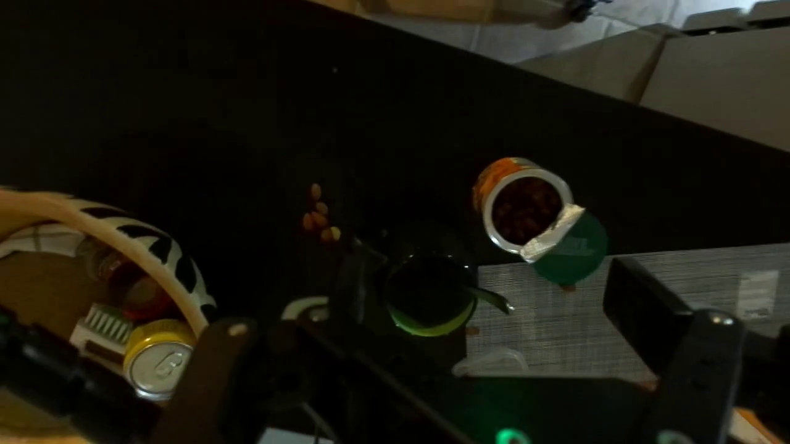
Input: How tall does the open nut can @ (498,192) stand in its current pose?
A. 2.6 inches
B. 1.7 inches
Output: A
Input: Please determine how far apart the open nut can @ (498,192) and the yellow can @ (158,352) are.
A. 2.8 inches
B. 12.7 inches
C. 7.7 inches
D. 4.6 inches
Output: B
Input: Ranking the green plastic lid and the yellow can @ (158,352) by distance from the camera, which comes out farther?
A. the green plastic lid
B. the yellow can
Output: A
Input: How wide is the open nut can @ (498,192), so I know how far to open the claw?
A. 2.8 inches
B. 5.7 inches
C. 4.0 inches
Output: C
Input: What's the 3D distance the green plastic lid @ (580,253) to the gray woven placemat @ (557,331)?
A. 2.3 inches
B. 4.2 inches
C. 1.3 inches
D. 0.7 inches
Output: B
